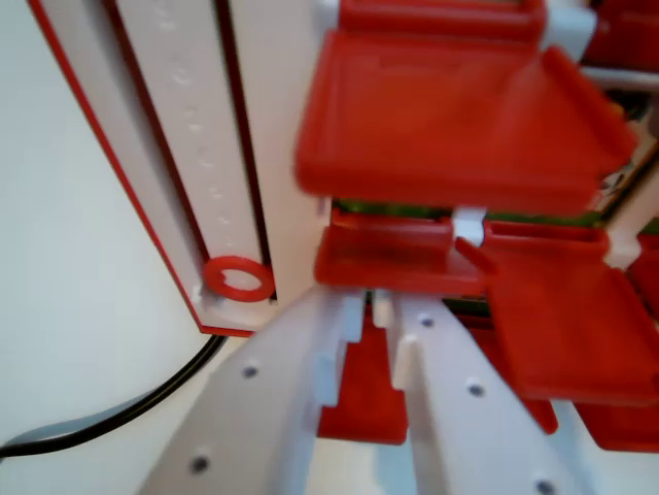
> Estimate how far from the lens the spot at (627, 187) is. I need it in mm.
69
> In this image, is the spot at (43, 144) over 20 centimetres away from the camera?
No.
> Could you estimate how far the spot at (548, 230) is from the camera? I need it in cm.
7.4
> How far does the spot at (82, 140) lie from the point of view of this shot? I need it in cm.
12.9
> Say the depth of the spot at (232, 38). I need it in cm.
5.3
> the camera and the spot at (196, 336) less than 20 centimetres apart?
Yes.
